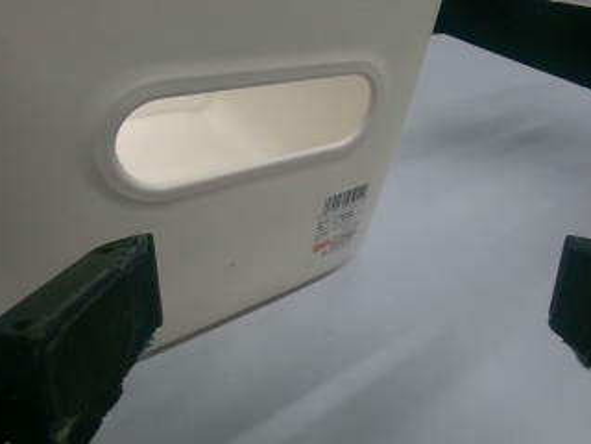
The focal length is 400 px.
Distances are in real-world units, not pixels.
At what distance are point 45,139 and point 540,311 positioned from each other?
9.33 inches

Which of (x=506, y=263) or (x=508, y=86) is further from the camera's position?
(x=508, y=86)

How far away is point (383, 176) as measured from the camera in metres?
0.190

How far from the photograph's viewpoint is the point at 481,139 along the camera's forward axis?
0.371 m

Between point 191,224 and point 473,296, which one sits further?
point 473,296

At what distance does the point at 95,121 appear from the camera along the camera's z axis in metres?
0.101

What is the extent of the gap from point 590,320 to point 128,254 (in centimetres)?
8.5

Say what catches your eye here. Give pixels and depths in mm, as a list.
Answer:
- small barcode label [342,221]: 193 mm

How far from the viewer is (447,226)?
263 millimetres

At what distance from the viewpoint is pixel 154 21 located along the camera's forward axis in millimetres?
95

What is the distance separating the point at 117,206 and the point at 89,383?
6.4 centimetres

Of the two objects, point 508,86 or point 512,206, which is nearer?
point 512,206

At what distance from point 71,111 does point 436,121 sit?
14.26 inches

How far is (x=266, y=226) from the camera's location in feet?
0.536

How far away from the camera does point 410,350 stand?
0.187 metres

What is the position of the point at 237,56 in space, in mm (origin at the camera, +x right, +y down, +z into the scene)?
(-16, -46, 111)

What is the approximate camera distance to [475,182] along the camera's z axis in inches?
12.26

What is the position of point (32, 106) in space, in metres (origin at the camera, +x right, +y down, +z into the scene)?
(-0.058, -0.026, 0.092)
